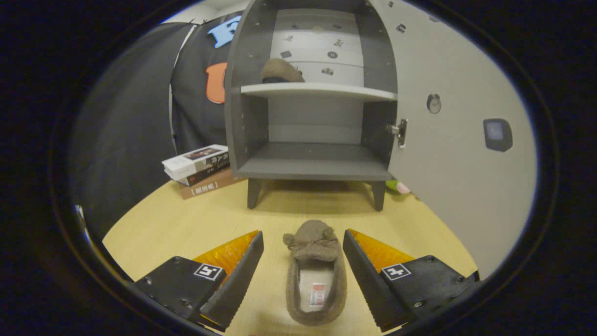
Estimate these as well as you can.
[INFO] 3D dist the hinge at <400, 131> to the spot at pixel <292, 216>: 0.31 m
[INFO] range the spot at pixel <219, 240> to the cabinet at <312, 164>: 0.27 m
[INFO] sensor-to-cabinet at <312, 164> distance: 0.35 m
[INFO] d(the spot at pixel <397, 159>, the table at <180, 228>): 0.51 m
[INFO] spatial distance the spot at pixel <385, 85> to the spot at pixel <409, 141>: 0.21 m
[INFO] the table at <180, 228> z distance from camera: 0.28 m
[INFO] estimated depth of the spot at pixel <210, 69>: 0.63 m
